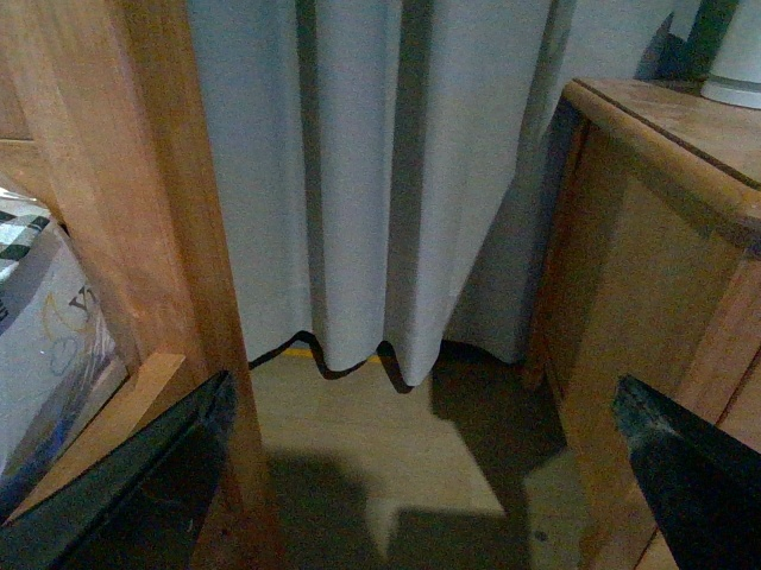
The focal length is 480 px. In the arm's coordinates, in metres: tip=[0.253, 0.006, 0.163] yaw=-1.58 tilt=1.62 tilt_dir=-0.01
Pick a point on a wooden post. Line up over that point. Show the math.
Wooden post: at (131, 236)
Going straight down, the gripper lands: below the image
Error right in the image ≈ -0.159 m
Error up in the image ≈ 0.190 m
Image right, in the arm's axes = (cos(yaw), sin(yaw)) = (cos(-1.58), sin(-1.58)) = (-0.009, -1.000)
Image up, in the arm's axes = (-sin(yaw), cos(yaw)) = (1.000, -0.009)
Move = error right × image right + error up × image up = -0.159 × (-0.009, -1.000) + 0.190 × (1.000, -0.009) = (0.191, 0.157) m
Target = tip + move = (0.253, 0.006) + (0.191, 0.157) = (0.444, 0.163) m
Distance to move = √(0.191² + 0.157²) = 0.247 m
Lined up to begin with (within 0.02 m)? 0.247 ≥ 0.02, so no
